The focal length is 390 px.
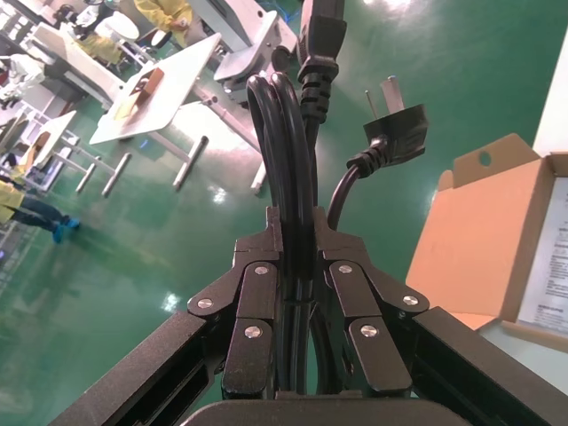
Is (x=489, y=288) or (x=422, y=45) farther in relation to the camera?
(x=422, y=45)

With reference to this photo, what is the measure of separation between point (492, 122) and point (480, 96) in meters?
0.154

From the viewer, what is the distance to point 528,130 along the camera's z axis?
141.2cm

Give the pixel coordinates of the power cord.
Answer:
(289, 159)

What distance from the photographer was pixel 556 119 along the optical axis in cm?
58.3

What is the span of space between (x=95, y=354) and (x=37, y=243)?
202.2cm

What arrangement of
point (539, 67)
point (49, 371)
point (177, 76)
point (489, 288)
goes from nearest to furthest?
point (489, 288)
point (539, 67)
point (177, 76)
point (49, 371)

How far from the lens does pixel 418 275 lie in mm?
670

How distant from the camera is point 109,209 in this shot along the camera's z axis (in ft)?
10.649

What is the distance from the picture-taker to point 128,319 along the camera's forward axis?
7.724 feet

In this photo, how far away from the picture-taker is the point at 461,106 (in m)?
1.654

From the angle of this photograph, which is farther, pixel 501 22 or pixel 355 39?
pixel 355 39

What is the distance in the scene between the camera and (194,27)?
9.423 feet

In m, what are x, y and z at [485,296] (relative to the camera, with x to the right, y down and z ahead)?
(0.264, 0.110, 0.512)

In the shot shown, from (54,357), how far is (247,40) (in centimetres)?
253.9

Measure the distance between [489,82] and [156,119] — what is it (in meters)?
1.467

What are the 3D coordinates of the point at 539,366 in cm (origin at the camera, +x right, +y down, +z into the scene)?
(29.5, 17.8, 45.0)

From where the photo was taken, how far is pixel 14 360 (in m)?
2.903
